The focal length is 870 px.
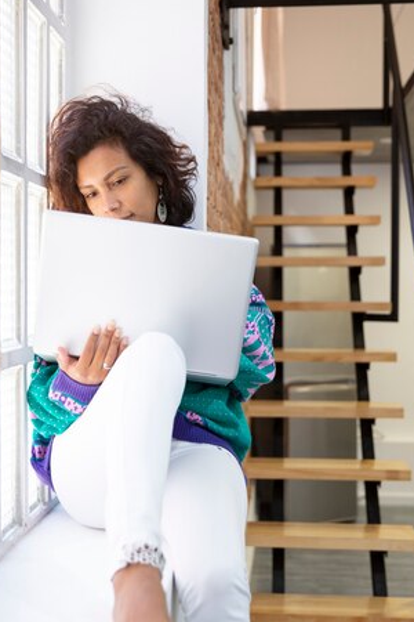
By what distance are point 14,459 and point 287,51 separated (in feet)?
16.8

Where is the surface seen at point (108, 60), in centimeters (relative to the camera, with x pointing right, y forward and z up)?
(-22, 192, 55)

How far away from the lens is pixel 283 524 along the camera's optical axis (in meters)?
3.01

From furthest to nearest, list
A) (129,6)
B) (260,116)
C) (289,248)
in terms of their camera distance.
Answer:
(289,248) → (260,116) → (129,6)

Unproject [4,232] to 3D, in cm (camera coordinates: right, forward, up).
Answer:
(-35, 153, 14)

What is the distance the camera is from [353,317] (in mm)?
3862

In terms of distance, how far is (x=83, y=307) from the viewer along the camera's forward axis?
1.42m

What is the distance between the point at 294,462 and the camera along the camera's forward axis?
317 cm

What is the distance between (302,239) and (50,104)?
4.10 meters

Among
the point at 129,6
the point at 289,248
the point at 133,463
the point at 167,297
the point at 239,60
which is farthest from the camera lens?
the point at 289,248

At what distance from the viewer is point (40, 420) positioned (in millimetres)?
1557

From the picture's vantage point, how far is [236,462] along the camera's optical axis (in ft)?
5.16

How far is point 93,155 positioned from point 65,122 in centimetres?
8

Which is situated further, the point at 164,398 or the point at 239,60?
the point at 239,60

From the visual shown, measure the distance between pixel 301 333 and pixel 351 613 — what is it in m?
3.02

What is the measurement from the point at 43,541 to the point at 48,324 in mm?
403

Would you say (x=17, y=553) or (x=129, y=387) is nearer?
(x=129, y=387)

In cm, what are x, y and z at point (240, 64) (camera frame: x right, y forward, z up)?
(15, 383, 108)

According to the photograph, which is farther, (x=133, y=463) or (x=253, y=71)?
(x=253, y=71)

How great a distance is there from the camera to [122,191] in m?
1.70

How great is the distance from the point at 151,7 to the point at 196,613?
50.4 inches

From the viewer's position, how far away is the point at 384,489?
18.9ft

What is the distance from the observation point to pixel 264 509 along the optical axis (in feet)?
16.9
